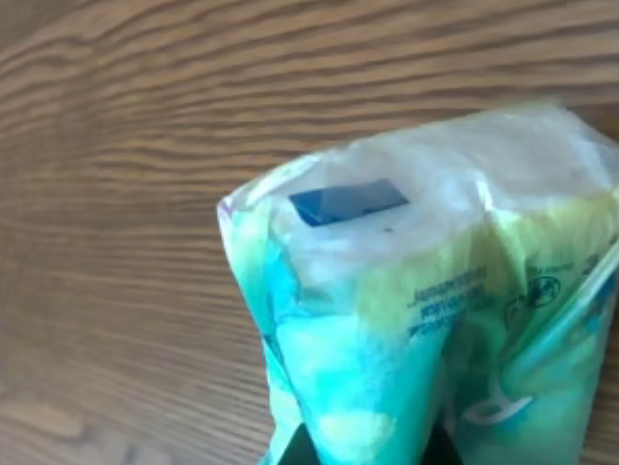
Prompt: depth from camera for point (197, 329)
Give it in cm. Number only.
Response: 22.2

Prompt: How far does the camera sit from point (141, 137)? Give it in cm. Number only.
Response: 23.0

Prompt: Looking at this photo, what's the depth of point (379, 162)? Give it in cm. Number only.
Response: 9.5

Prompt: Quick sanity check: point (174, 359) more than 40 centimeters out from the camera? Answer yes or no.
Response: no

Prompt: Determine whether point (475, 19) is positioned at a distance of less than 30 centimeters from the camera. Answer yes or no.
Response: yes

